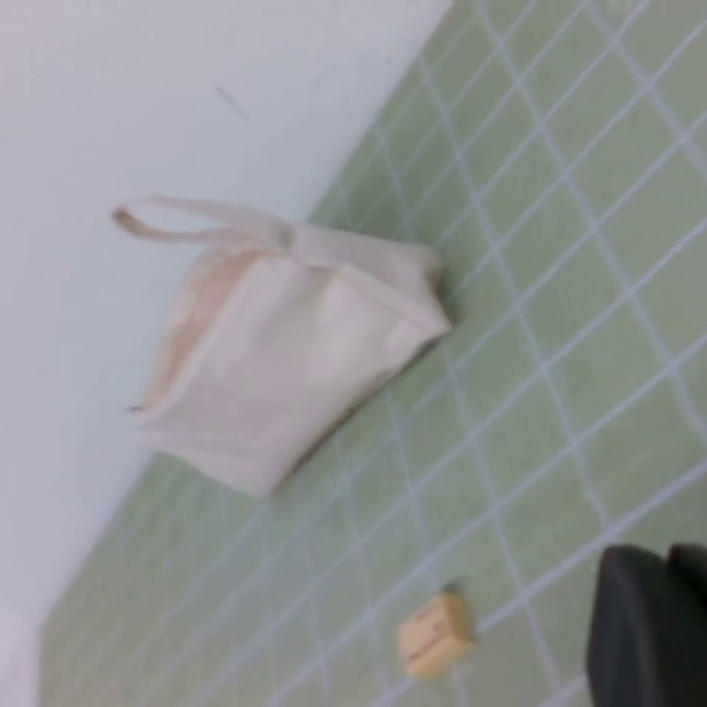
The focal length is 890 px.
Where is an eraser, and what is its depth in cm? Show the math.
Location: (433, 635)
Endpoints: (417, 611), (456, 659)
Span in pixels = sqrt((456 - 417)^2 + (659 - 611)^2) = 62 px
Physical span ≈ 2.8 cm
Depth = focal length * physical span / span in pixels = 890 * 2.8 / 62 = 40.2 cm
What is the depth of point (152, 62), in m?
0.548
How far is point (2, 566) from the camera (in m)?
0.871
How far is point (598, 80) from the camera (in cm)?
40.3
